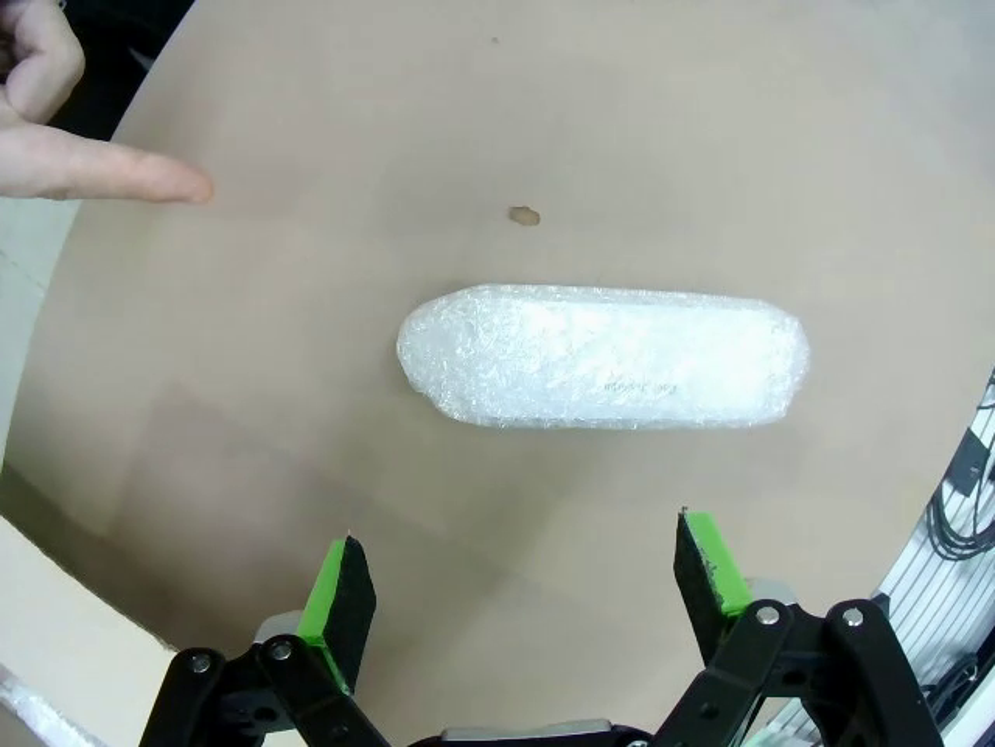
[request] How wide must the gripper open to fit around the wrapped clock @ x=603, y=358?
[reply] Looks like 5.6 centimeters.
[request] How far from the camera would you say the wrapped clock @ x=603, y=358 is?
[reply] Roughly 21.4 centimeters.
